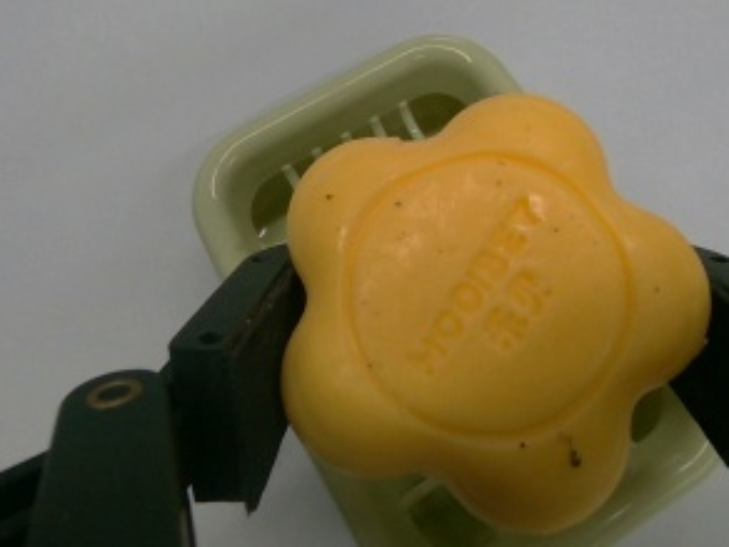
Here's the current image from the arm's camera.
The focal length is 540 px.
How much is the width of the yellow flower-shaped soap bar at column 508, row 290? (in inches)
approximately 2.2 inches
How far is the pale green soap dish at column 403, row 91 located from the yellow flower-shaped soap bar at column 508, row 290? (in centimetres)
approximately 9.0 centimetres
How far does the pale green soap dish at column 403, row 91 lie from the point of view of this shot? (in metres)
approximately 0.143 metres
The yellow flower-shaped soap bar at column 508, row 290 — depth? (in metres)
approximately 0.067 metres
